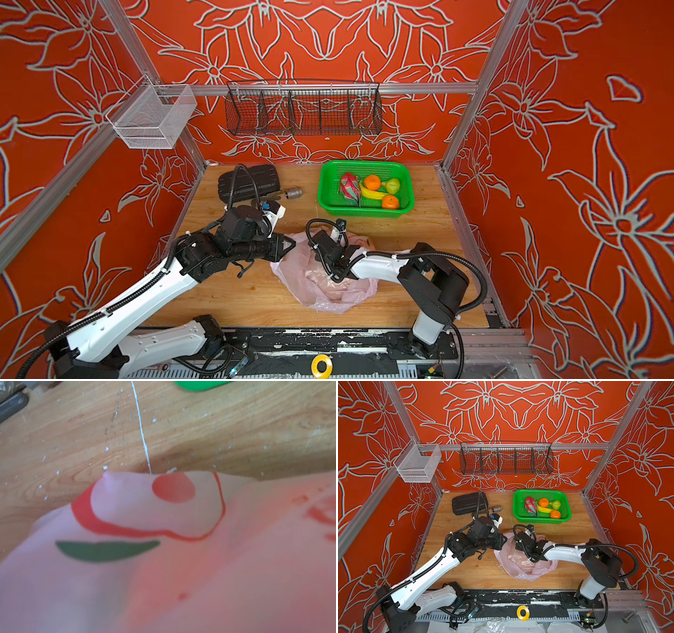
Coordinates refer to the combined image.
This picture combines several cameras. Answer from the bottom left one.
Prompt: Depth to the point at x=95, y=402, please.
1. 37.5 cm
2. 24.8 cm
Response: 2.

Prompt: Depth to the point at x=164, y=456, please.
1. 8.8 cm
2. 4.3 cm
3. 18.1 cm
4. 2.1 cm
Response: 3.

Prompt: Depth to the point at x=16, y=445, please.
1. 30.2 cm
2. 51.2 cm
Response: 1.

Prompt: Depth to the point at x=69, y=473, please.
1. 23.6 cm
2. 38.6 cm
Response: 1.

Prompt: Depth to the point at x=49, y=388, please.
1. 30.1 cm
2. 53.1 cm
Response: 1.

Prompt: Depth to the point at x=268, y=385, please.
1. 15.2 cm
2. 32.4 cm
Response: 1.

